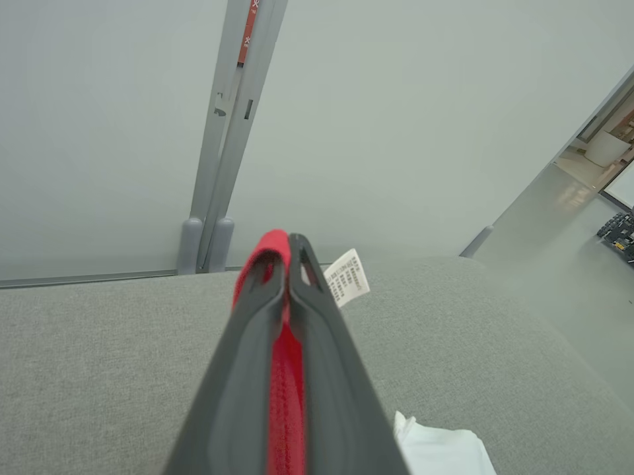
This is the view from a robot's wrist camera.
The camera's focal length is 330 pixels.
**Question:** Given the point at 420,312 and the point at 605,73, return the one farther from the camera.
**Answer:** The point at 605,73

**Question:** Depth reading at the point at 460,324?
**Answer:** ~50.5 centimeters

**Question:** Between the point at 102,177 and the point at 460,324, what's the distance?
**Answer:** ~60.4 centimeters

